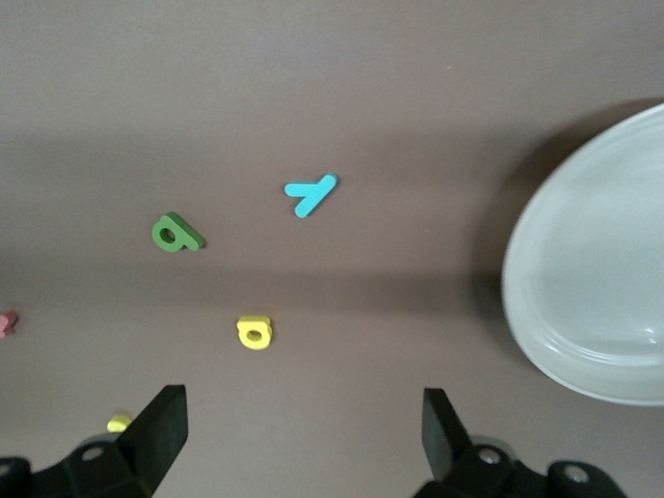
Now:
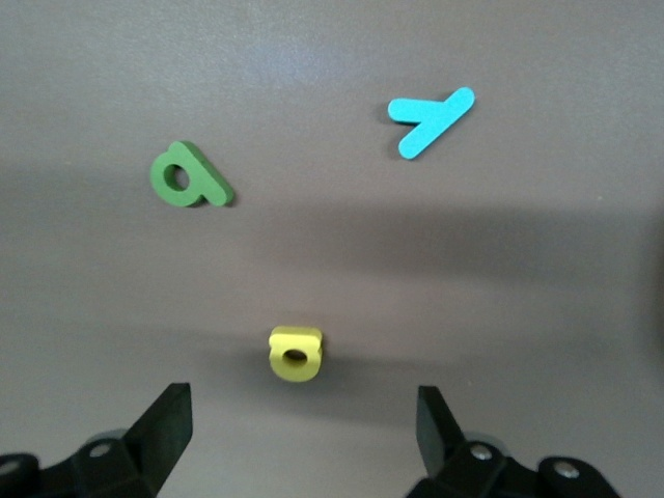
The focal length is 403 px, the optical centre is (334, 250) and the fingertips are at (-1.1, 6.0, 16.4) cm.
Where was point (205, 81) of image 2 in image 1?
[177, 175]
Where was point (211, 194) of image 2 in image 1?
[189, 244]
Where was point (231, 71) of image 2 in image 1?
[192, 168]
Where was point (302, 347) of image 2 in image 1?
[257, 328]
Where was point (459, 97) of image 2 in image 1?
[326, 180]
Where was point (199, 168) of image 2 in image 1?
[180, 230]
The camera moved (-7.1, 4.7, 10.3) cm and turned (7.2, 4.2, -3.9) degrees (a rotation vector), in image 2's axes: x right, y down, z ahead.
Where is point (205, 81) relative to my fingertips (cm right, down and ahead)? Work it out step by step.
In image 1: (177, 175)
Lens distortion: small
Corrected for the turn = (177, 175) rotated by (-7.2, -4.2, 3.9) degrees = (149, 213)
Shift in y = 213 - 81 = 132 px
Pixels from centre = 213 - 250 = -37 px
Depth = (focal length × move down - pixels from centre × move ahead) / shift = (403 × 4.7 - (-37) × 10.3) / 132 = (1894.1 - (-381.1)) / 132 = 2275.2 / 132 = 17.2 cm
Right of the camera = (x - centre x) × depth / focal length = (205 - 334) × 17.2 / 403 = -5.5 cm
Down from the camera = (y - centre y) × depth / focal length = (81 - 250) × 17.2 / 403 = -7.2 cm
Offset = (right, down, depth) - fingertips = (-5.5, -7.2, 17.2) - (-1.1, 6.0, 16.4) = (-4.4, -13.2, 0.8) cm
Would the fingertips close on that exact spot? no
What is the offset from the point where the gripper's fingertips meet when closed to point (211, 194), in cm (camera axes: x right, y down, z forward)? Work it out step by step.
In image 1: (189, 244)
Lens distortion: small
Corrected for the turn = (189, 244) rotated by (-7.2, -4.2, 3.9) degrees = (153, 284)
Shift in y = 284 - 194 = 90 px
Pixels from centre = 284 - 250 = 34 px
Depth = (focal length × move down - pixels from centre × move ahead) / shift = (403 × 4.7 - 34 × 10.3) / 90 = (1894.1 - 350.2) / 90 = 1543.9 / 90 = 17.2 cm
Right of the camera = (x - centre x) × depth / focal length = (211 - 334) × 17.2 / 403 = -5.2 cm
Down from the camera = (y - centre y) × depth / focal length = (194 - 250) × 17.2 / 403 = -2.4 cm
Offset = (right, down, depth) - fingertips = (-5.2, -2.4, 17.2) - (-1.1, 6.0, 16.4) = (-4.1, -8.4, 0.8) cm
Would the fingertips close on that exact spot? no
